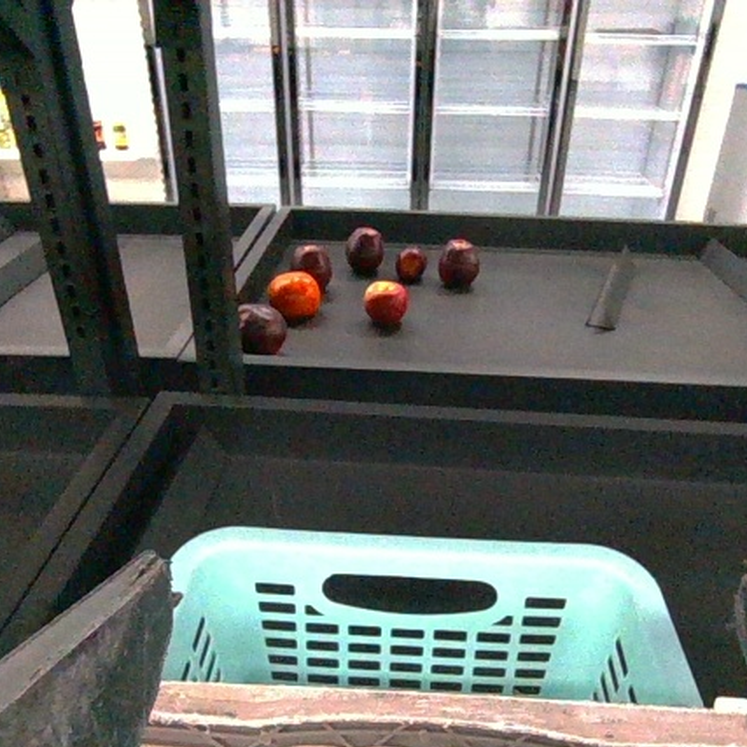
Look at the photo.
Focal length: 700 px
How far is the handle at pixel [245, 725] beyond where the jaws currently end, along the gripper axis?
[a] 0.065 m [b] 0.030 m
[a]
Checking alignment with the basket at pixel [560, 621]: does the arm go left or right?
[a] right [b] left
[a]
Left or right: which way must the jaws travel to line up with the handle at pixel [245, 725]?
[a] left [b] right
[a]
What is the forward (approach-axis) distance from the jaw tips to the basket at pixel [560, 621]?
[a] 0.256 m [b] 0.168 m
[a]
